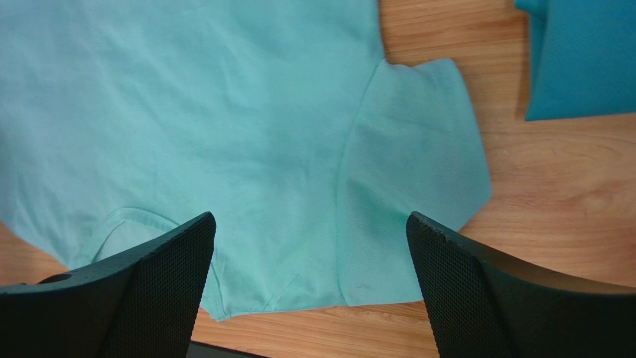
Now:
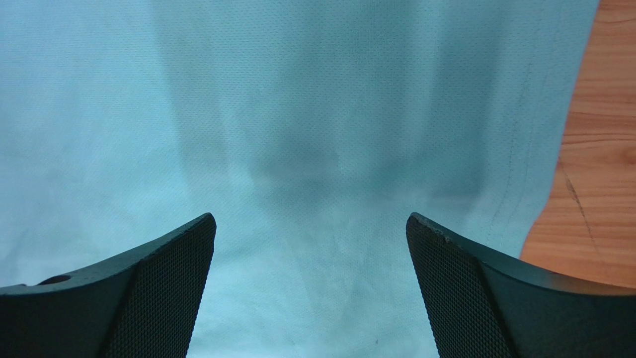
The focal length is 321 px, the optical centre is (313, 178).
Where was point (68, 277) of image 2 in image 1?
on the gripper
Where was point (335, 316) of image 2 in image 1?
[287, 61]
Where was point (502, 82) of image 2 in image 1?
out of view
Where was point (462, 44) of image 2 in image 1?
out of view
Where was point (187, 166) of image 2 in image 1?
out of view
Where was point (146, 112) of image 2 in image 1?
out of view
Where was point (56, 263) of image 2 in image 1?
[95, 75]
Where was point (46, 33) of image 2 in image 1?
out of view
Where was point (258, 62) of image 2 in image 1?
out of view
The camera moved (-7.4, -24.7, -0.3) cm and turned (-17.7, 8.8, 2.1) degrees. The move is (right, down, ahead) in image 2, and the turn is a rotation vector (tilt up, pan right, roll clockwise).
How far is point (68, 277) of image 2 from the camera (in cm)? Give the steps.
In image 1: it moves with the camera, so can't triangulate
Estimated depth ≈ 7.8 cm
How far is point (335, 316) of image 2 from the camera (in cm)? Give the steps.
In image 1: (287, 61)
Lens distortion: small
Without the rotation = (287, 61) rotated by (17.7, -8.8, -2.1) degrees = (219, -74)
Parallax in y = -74 − 316 = -390 px
Pixels from centre = -74 − 178 = -252 px
Depth = (focal length × move down − pixels from centre × move ahead) / parallax = (321 × (-24.7) − (-252) × (-0.3)) / (-390) = (-7928.7 − 75.6) / (-390) = -8004.3 / (-390) = 20.5 cm
